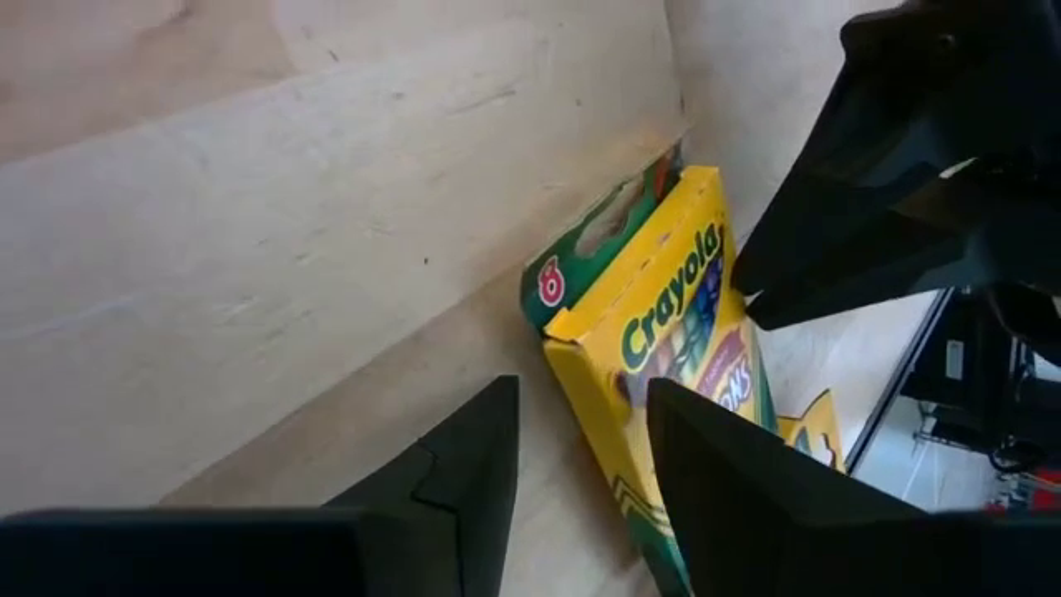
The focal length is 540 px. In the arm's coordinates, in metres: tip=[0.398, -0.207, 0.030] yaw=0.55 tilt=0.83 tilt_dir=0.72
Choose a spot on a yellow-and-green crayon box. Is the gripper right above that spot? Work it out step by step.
Yellow-and-green crayon box: pixel (657, 324)
Going straight down, the gripper lands at: (584, 396)
Gap right in the picture ≈ 0.023 m
Gap up in the picture ≈ 0.011 m
Picture right, in the arm's axes = (cos(yaw), sin(yaw)) = (cos(0.55), sin(0.55)) = (0.853, 0.523)
Picture up, in the arm's axes = (-sin(yaw), cos(yaw)) = (-0.523, 0.853)
Move = gap right × picture right + gap up × picture up = 0.023 × (0.853, 0.523) + 0.011 × (-0.523, 0.853) = (0.014, 0.021) m
Goal = tip + move = (0.398, -0.207) + (0.014, 0.021) = (0.412, -0.186) m
Length of the move = √(0.014² + 0.021²) = 0.025 m
Lined up (within 0.02 m)? 0.025 ≥ 0.02, so no
